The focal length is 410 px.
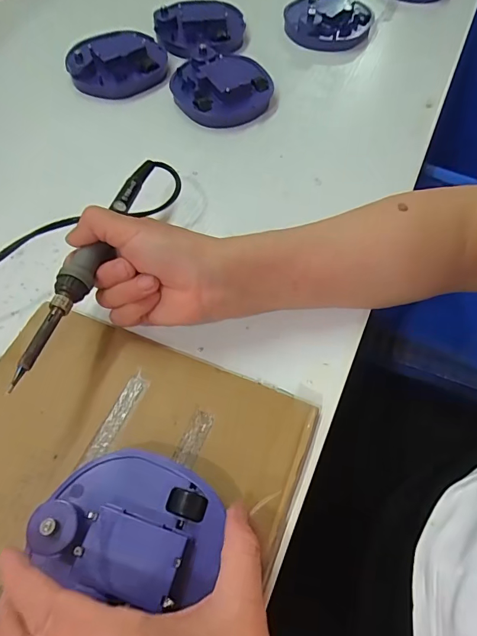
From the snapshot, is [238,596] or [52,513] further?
[52,513]

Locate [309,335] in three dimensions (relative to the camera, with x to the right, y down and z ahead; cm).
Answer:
(5.5, 1.4, 32.3)

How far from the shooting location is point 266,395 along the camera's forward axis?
0.288 m

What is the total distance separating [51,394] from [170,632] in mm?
169

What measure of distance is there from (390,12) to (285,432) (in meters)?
0.601

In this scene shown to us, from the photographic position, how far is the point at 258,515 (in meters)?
0.253

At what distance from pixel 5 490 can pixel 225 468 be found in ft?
0.455

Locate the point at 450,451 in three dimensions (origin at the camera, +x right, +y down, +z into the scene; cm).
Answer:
(22.5, 14.2, 43.8)

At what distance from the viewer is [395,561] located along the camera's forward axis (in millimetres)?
432

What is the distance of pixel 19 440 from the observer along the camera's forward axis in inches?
10.80

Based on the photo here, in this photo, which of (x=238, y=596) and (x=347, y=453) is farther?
(x=347, y=453)

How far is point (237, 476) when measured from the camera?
262mm

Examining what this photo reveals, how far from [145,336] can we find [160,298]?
45mm

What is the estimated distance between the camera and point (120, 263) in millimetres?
277

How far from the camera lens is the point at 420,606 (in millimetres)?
281

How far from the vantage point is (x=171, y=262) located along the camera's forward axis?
0.887ft

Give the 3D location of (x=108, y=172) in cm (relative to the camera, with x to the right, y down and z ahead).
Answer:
(-12.7, -14.2, 40.3)

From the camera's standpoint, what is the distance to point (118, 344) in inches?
12.03

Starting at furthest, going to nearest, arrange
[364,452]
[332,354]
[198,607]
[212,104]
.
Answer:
[364,452] > [212,104] > [332,354] > [198,607]

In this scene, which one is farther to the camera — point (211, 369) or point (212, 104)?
point (212, 104)

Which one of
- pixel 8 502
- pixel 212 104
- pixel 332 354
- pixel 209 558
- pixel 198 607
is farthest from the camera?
pixel 212 104

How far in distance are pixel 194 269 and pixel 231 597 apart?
0.184 meters

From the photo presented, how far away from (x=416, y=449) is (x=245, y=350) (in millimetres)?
265
